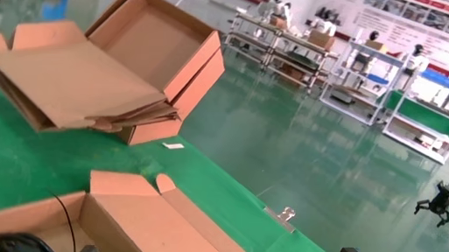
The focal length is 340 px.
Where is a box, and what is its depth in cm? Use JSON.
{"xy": [147, 61], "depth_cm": 78.2}
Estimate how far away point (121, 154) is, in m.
0.715
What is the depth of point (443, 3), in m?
5.079
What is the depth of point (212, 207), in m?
0.668
